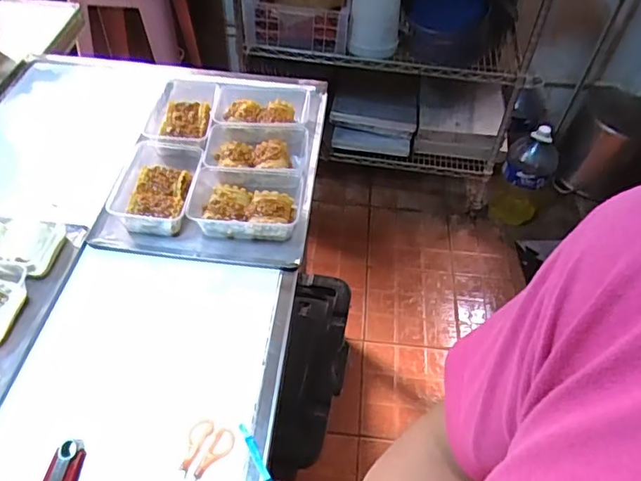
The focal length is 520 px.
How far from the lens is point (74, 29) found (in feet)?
4.321

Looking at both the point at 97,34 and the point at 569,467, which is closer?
the point at 569,467

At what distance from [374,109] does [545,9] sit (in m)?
0.585

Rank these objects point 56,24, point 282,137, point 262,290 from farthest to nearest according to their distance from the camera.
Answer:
point 56,24
point 282,137
point 262,290

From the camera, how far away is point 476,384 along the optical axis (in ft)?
1.105

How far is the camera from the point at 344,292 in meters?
1.154

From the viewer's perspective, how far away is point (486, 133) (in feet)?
5.888

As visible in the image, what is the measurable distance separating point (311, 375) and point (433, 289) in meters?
0.867

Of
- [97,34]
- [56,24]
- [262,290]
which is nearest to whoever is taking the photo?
[262,290]

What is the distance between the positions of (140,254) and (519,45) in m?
1.440

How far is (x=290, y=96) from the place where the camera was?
3.301ft

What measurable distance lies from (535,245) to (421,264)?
42.3 cm

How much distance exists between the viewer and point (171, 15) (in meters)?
1.745

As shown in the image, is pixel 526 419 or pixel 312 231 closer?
pixel 526 419

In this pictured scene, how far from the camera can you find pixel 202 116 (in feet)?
3.175

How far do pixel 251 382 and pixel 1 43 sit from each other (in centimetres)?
116.2

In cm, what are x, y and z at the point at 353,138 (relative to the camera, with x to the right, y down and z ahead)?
(11.2, -34.7, 179.1)

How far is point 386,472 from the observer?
38.2cm

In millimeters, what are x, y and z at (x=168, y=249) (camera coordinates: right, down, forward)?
(-232, 13, 800)

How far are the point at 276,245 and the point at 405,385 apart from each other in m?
0.927

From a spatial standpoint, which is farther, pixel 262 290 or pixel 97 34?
pixel 97 34

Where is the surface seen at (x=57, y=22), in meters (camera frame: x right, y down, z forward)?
(-0.653, -0.543, 1.305)

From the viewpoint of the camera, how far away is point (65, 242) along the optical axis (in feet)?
2.629
